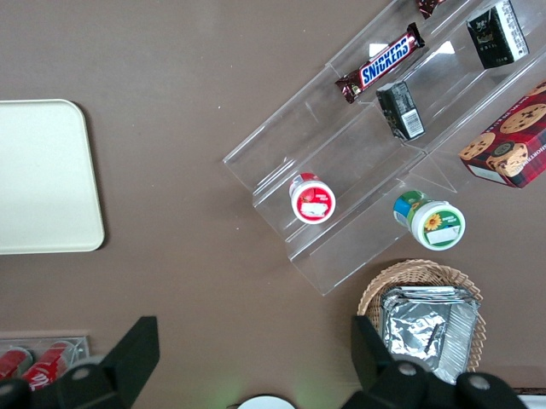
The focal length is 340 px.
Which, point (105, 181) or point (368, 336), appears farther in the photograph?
point (105, 181)

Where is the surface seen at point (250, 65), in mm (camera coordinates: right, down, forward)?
(-44, -215, 532)

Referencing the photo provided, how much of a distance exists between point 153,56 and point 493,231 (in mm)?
653

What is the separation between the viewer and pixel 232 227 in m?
0.602

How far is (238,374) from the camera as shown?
68.3 centimetres

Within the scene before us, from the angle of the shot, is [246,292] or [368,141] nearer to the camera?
[368,141]

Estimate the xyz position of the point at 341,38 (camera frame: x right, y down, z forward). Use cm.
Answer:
(9.8, -25.3, 52.6)

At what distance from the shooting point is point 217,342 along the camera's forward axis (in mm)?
664

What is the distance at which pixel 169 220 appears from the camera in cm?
59.6

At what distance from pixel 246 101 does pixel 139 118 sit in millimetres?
174

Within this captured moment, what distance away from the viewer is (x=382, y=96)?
0.435 metres

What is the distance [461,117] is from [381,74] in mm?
185

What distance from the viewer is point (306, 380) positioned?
69.1 centimetres

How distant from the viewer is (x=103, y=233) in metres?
0.596

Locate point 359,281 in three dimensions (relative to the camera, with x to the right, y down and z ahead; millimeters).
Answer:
(156, 153, 648)

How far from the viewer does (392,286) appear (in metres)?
0.627

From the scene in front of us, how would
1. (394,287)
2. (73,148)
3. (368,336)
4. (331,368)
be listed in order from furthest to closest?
(331,368) > (394,287) > (73,148) > (368,336)

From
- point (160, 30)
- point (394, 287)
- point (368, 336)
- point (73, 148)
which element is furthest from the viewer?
point (394, 287)

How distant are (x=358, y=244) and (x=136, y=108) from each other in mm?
419

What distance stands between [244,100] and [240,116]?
0.026 m

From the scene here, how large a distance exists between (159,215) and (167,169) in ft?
0.276

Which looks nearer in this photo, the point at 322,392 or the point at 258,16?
the point at 258,16

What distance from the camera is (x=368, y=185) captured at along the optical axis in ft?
1.914
